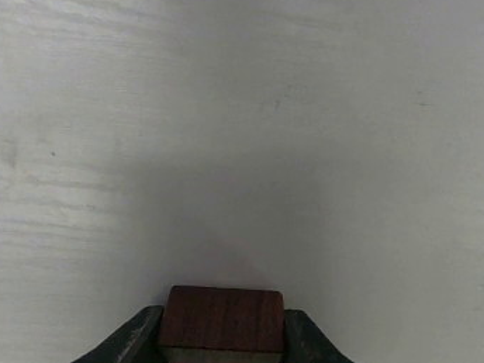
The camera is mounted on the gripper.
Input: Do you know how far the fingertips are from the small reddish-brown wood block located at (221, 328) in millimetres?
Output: 18 mm, roughly.
